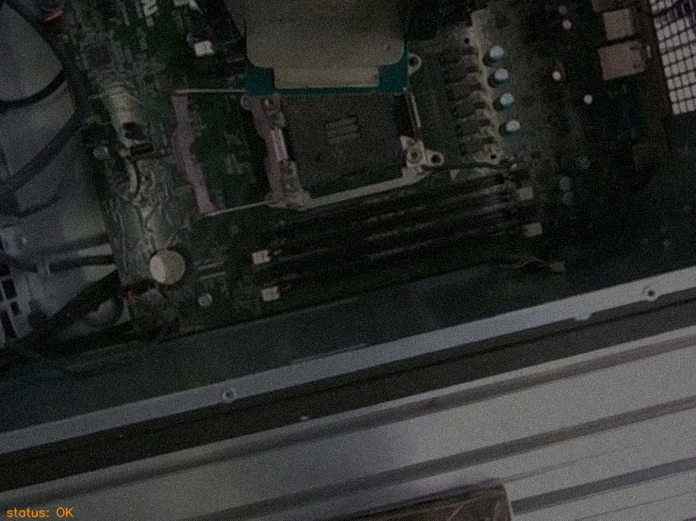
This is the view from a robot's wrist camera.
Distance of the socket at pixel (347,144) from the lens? 32.0 centimetres.
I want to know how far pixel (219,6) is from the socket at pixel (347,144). 19.2 centimetres.
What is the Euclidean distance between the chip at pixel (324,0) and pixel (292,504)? 31.2 centimetres.
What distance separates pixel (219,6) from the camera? 13.0 centimetres.
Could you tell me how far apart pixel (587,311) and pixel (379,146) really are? 16.9 centimetres.
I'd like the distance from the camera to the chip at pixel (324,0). 15.1 centimetres.
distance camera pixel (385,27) 15.2 centimetres.
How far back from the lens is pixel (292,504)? 36.9 centimetres.
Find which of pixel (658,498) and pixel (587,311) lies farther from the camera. Pixel (658,498).
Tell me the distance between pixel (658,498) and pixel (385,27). 36.4 centimetres.
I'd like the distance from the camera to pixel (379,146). 32.0 centimetres.
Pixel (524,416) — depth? 36.6 centimetres.
